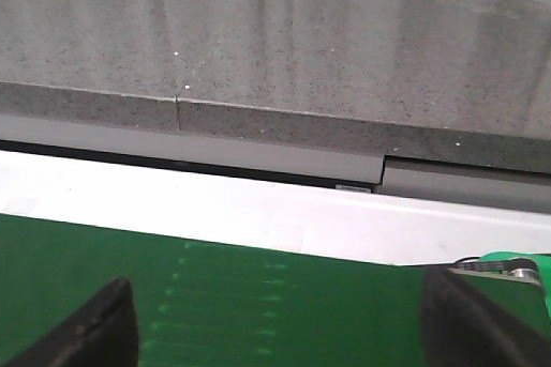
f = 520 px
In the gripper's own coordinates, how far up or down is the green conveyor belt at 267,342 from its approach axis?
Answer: down 15.5 cm
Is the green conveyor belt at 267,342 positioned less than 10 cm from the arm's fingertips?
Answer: no
